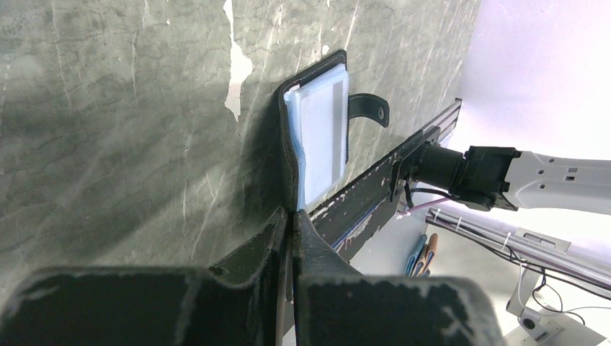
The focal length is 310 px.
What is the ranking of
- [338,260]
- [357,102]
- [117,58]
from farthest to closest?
[357,102] > [117,58] > [338,260]

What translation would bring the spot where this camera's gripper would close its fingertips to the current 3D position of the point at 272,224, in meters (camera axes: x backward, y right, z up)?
(0.033, -0.006, -0.001)

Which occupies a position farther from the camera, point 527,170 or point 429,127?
point 429,127

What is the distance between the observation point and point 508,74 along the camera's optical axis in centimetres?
62.3

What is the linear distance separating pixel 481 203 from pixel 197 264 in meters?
0.384

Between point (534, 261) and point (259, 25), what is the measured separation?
84.3 centimetres

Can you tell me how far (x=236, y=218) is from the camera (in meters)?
0.197

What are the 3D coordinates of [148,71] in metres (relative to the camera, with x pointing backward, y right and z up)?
(-0.124, -0.063, 0.042)

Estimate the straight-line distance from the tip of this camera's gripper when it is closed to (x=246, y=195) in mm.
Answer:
58

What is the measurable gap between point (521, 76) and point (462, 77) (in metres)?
0.109

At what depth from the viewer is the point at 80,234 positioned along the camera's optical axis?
0.122 m

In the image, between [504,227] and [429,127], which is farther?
[504,227]

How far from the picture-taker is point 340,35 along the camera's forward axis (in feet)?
0.743

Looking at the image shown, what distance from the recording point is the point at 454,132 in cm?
73.2

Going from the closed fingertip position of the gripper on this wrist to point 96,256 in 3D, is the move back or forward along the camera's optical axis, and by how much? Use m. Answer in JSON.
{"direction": "back", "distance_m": 0.019}

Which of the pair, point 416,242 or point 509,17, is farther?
point 416,242

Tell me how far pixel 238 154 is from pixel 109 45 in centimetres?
8.4

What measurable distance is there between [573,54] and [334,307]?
74.4 centimetres

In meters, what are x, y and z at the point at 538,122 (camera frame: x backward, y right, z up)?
(-0.621, 0.472, 0.105)

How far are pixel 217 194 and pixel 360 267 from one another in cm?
32.5

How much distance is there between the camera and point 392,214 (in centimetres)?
49.7

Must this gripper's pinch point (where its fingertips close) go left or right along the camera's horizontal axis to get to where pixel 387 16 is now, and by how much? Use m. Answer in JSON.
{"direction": "right", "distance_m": 0.080}

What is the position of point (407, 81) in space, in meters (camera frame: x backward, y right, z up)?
(-0.374, 0.124, 0.113)

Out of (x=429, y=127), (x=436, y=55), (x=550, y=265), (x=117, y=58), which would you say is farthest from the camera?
(x=550, y=265)

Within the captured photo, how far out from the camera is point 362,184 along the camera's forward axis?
356 millimetres

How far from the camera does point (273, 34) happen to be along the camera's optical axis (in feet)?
0.566

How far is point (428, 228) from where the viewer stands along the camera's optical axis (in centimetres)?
87.2
